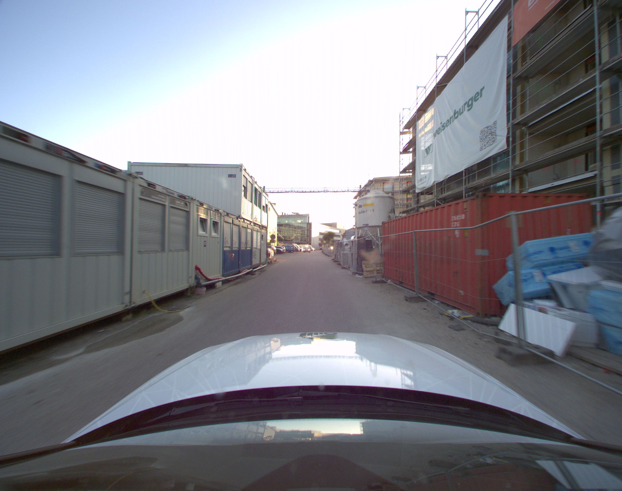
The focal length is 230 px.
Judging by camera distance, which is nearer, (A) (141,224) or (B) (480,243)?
(B) (480,243)

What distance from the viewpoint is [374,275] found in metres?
11.8

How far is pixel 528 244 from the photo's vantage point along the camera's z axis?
4.56 m

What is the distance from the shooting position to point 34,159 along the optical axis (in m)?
3.18

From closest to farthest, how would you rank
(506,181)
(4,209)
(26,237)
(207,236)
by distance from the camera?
(4,209) < (26,237) < (207,236) < (506,181)

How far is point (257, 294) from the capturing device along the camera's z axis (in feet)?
27.1

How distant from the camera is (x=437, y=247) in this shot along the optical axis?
6407 millimetres

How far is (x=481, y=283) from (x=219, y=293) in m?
7.84

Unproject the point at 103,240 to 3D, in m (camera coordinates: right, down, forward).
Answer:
(-3.85, -0.06, 4.22)

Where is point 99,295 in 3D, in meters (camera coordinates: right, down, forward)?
(-3.87, 0.90, 4.17)

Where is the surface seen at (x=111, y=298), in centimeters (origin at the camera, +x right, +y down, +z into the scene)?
(-383, 101, 438)

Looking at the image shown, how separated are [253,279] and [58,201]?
927cm

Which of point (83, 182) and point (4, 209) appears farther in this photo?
point (83, 182)

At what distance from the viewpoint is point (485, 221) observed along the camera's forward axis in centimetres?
472

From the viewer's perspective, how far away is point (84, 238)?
154 inches

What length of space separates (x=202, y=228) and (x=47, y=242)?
4682mm

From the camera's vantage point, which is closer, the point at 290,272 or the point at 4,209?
the point at 4,209

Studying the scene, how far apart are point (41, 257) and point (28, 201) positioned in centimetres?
78

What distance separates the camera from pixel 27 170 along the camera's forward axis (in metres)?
3.09

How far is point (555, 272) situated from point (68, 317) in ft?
26.4

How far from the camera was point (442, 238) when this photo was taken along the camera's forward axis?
242 inches

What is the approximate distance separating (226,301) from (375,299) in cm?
454

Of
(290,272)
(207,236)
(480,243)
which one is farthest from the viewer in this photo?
(290,272)
